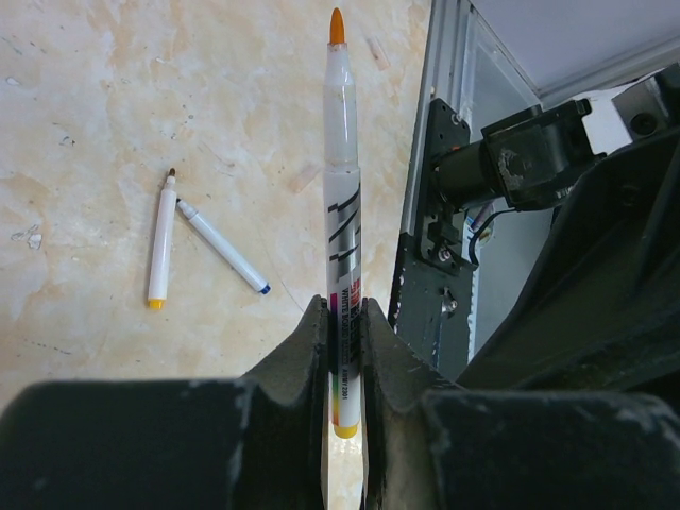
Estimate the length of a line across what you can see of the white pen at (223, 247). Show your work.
Real size: about 8.4 cm
Edge pixels: (177, 200), (267, 291)
Size in the image = sqrt((267 - 177)^2 + (291 - 200)^2) = 128 px
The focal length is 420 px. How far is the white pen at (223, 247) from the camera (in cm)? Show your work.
Depth = focal length * real size / size in the image = 420 * 8.4 / 128 = 27.6 cm
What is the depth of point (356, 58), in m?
0.403
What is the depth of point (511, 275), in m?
0.543
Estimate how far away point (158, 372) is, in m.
0.240
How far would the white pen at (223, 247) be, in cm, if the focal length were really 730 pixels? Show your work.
Depth = focal length * real size / size in the image = 730 * 8.4 / 128 = 47.9 cm
